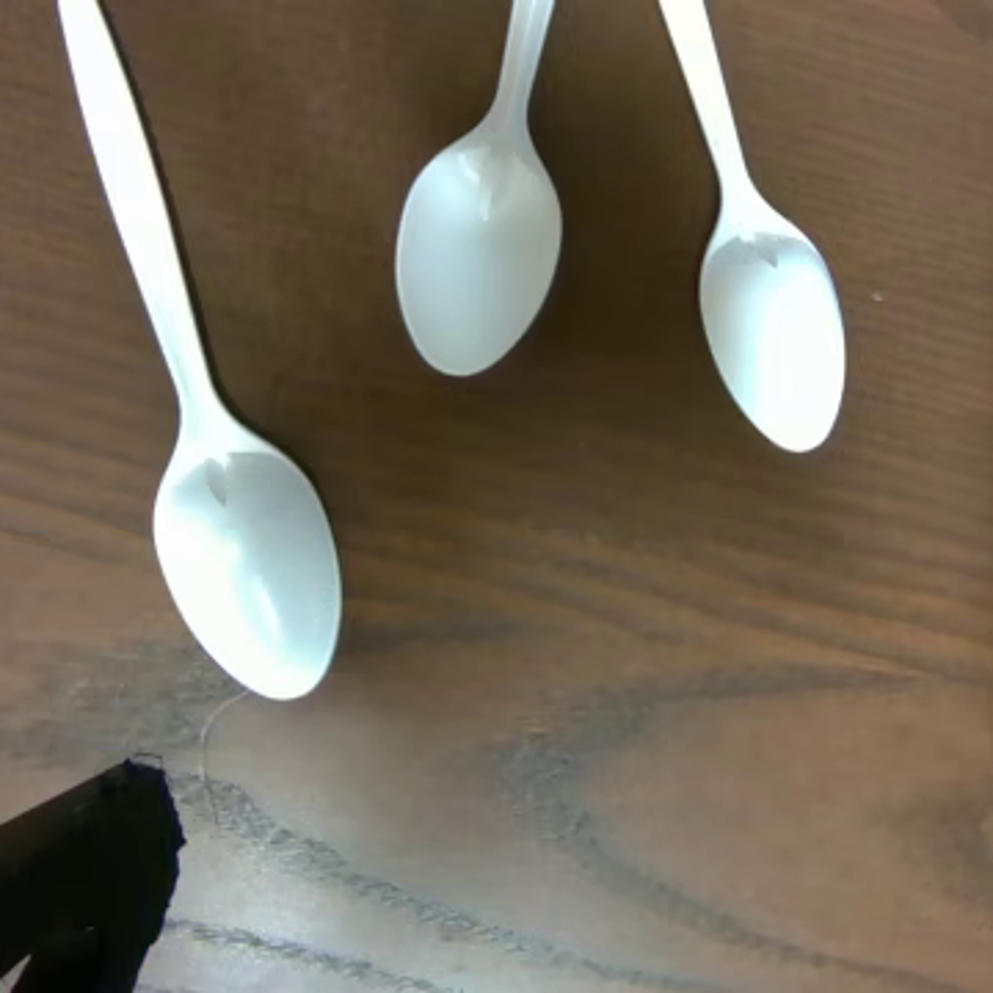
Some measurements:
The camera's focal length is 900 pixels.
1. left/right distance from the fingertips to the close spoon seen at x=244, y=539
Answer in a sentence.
I'd say 76 mm to the left.
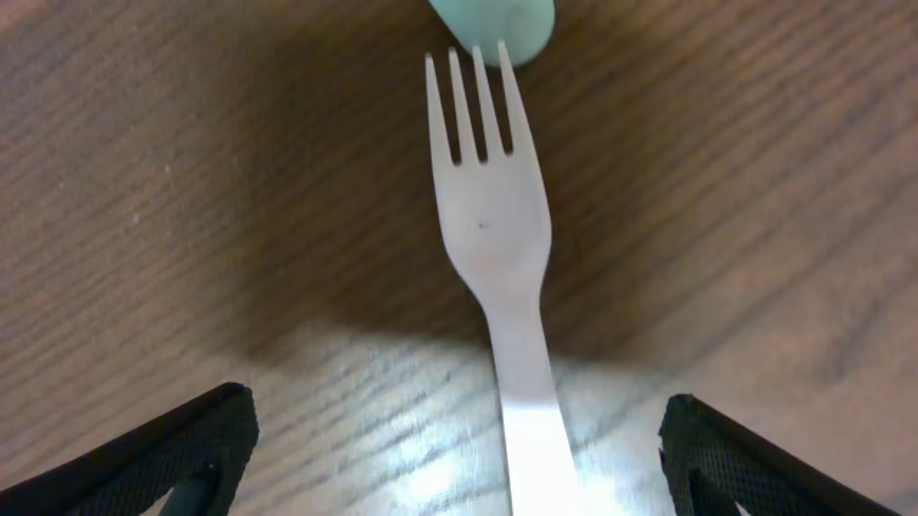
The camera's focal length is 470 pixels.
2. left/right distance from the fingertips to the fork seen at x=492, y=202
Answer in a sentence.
I'd say 9 mm to the right.
